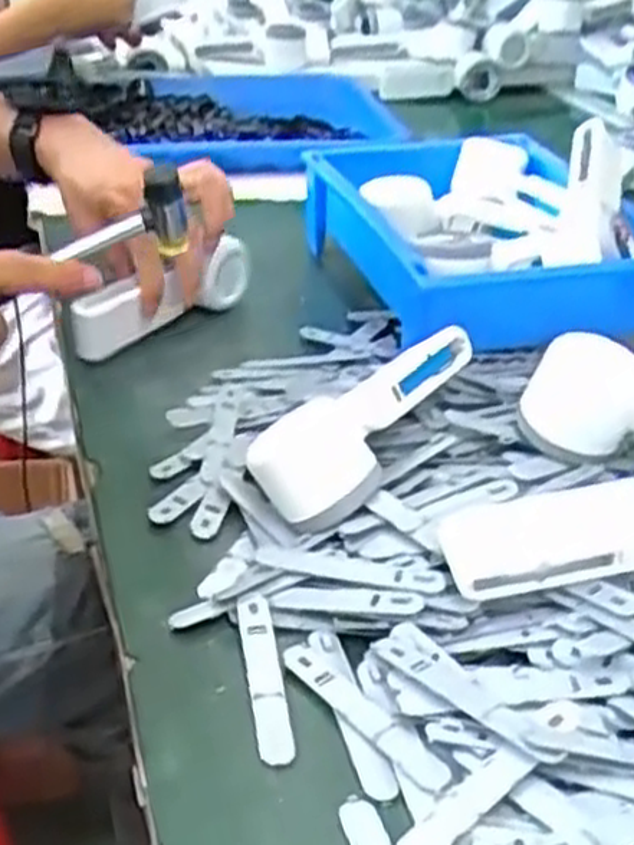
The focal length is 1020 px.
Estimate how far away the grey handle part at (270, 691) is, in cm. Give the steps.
Edges: (252, 596), (279, 767)
Physical span ≈ 7.8 cm
Span in the image = √((279 − 252)² + (767 − 596)²) = 173 px
Depth = focal length × physical span / span in the image = 1020 × 7.8 / 173 = 46.0 cm
